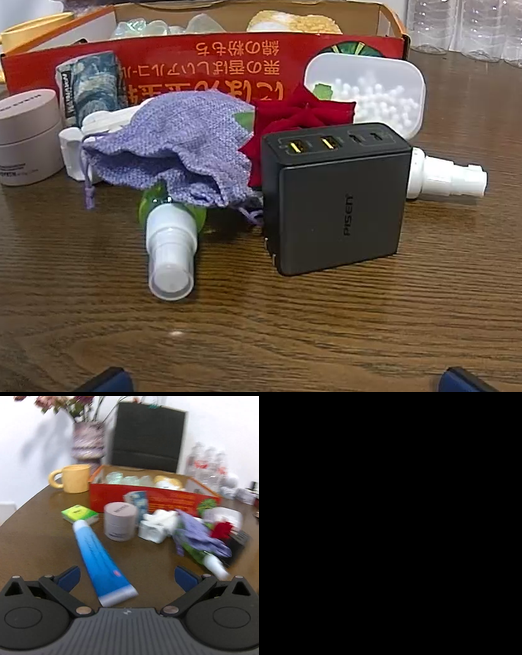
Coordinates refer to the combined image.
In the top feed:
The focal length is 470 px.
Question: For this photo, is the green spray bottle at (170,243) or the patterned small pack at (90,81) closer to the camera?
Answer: The green spray bottle is nearer the lens.

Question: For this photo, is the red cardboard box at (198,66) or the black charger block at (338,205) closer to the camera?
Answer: The black charger block is nearer the lens.

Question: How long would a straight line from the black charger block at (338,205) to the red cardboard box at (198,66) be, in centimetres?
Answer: 18.6 cm or so.

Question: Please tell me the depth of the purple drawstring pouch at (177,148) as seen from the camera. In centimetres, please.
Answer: 19.8 cm, roughly.

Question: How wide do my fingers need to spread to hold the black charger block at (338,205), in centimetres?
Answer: 6.0 cm or so.

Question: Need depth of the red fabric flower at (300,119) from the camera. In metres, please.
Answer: I'd say 0.208 m.

